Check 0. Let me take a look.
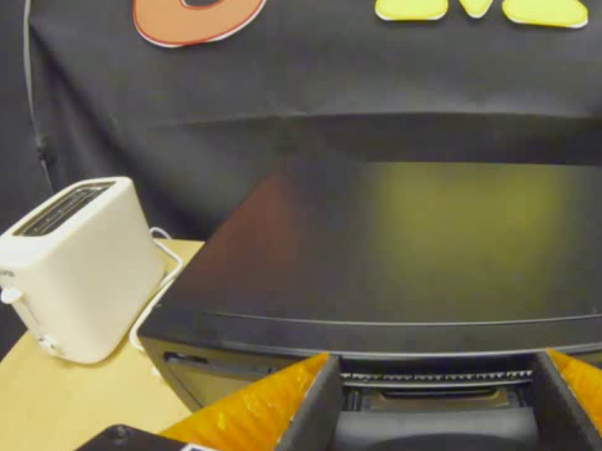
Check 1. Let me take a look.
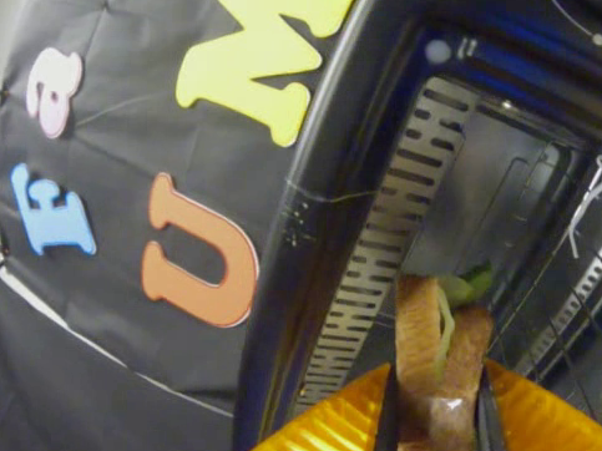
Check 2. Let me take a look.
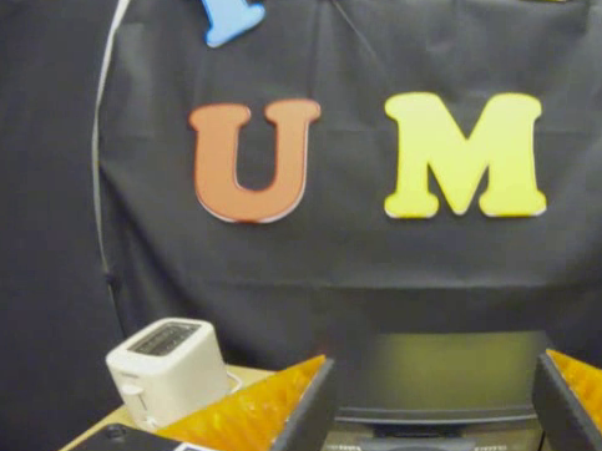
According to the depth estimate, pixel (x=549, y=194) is 70.0 centimetres from the camera.
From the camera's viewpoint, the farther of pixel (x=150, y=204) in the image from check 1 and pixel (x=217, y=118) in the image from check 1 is pixel (x=150, y=204) in the image from check 1.
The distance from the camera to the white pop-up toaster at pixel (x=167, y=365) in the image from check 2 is 51.9 centimetres.
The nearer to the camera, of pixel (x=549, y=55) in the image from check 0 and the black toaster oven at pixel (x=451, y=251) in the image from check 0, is the black toaster oven at pixel (x=451, y=251) in the image from check 0.
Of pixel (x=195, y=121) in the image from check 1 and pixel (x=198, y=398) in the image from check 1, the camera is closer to pixel (x=195, y=121) in the image from check 1.
